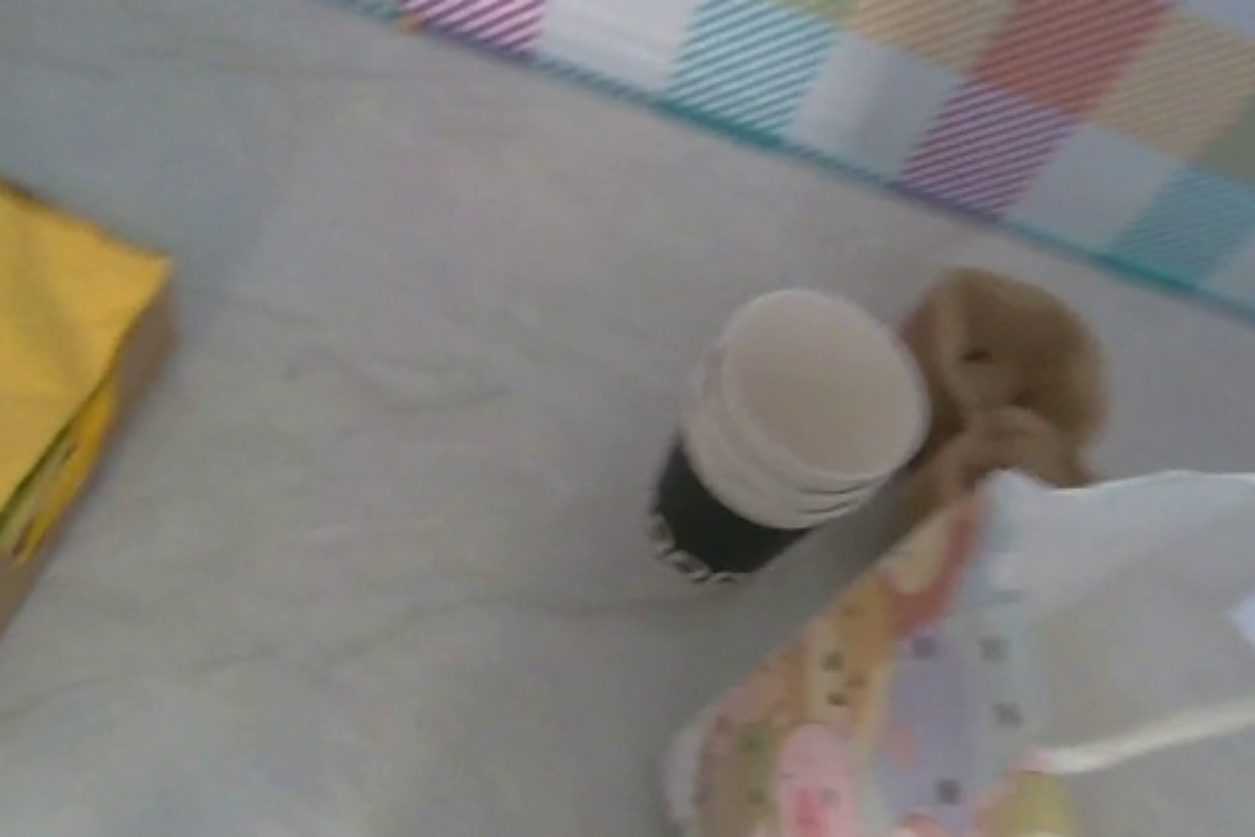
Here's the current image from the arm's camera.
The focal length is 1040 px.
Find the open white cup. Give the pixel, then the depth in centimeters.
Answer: column 793, row 413, 39.6 cm
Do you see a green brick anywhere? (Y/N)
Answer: N
